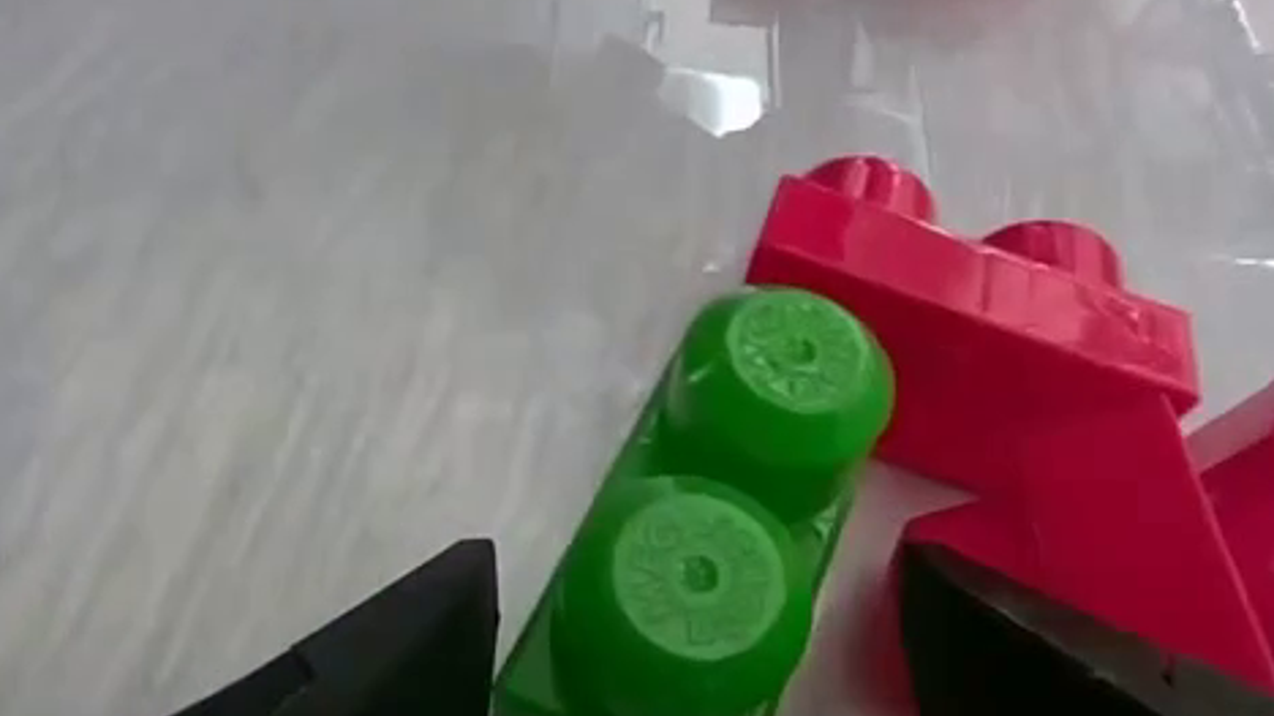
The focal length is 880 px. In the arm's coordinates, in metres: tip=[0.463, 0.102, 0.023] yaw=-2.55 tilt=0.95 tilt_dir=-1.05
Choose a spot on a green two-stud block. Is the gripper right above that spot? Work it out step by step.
Green two-stud block: at (711, 540)
Going straight down, the gripper lands at: (696, 596)
Error right in the picture ≈ 0.000 m
Error up in the picture ≈ 0.002 m
Picture right, in the arm's axes = (cos(yaw), sin(yaw)) = (cos(-2.55), sin(-2.55)) = (-0.830, -0.558)
Picture up, in the arm's axes = (-sin(yaw), cos(yaw)) = (0.558, -0.830)
Move = error right × picture right + error up × picture up = 0.000 × (-0.830, -0.558) + 0.002 × (0.558, -0.830) = (0.001, -0.002) m
Goal = tip + move = (0.463, 0.102) + (0.001, -0.002) = (0.464, 0.100) m
Length of the move = √(0.001² + (-0.002)²) = 0.002 m
Lined up (within 0.02 m)? 0.002 < 0.02, so yes
